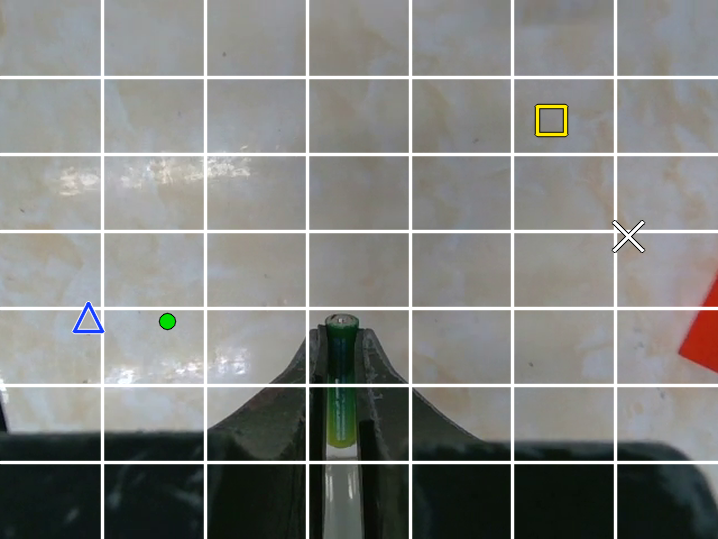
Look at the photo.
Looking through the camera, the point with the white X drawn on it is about 20 cm away.
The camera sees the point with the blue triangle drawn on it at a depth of 18 cm.
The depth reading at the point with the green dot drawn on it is 19 cm.
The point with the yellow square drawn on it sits 19 cm from the camera.
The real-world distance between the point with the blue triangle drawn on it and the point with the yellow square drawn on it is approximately 19 cm.
